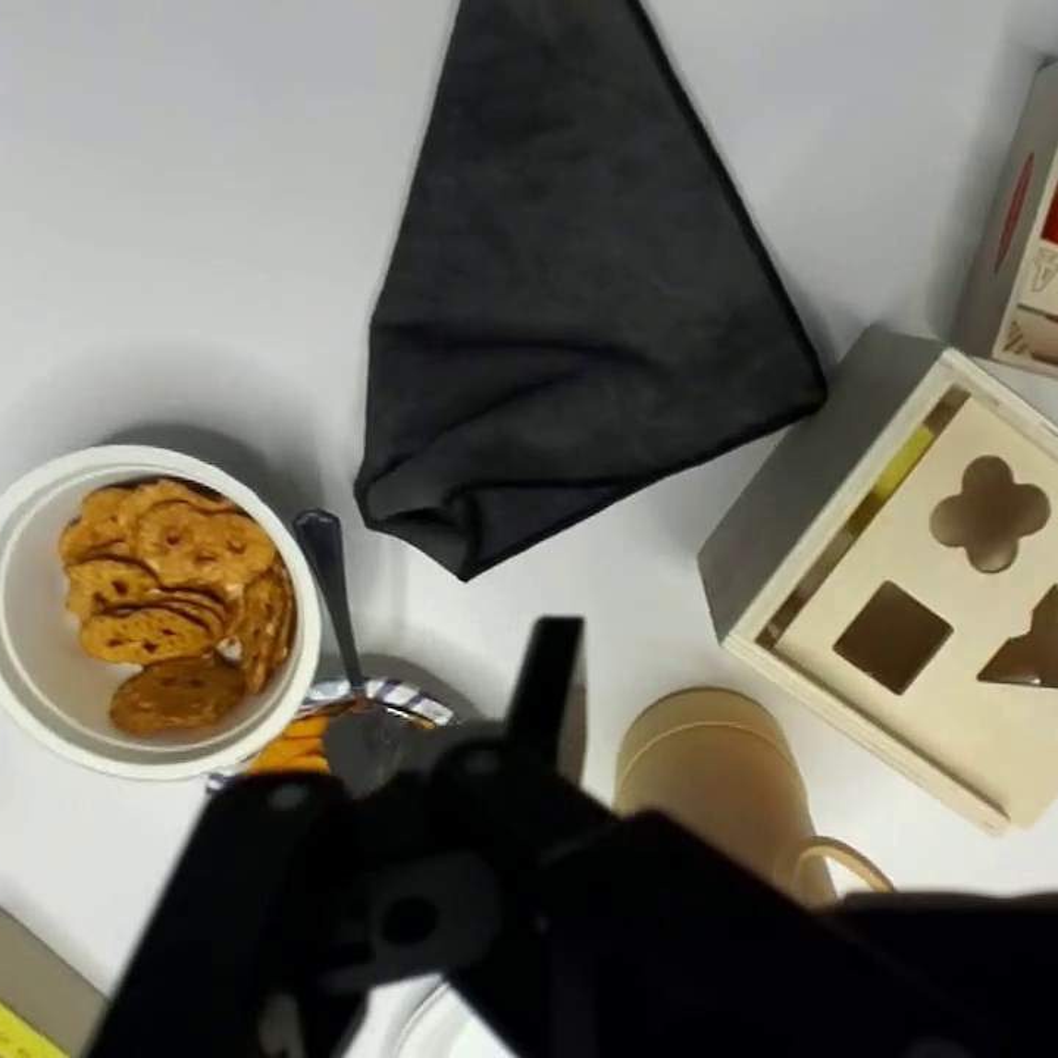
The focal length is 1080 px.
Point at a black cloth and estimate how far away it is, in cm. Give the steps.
Position in the image: (585, 293)
Edge pixels: (369, 336), (724, 165)
Apparent size = sqrt((724 - 369)^2 + (336 - 165)^2) = 394 px
True size ≈ 18.0 cm
Depth = focal length * true size / apparent size = 1080 * 18.0 / 394 = 49.3 cm
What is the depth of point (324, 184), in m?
0.494
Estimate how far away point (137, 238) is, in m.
0.496
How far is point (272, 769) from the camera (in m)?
0.537
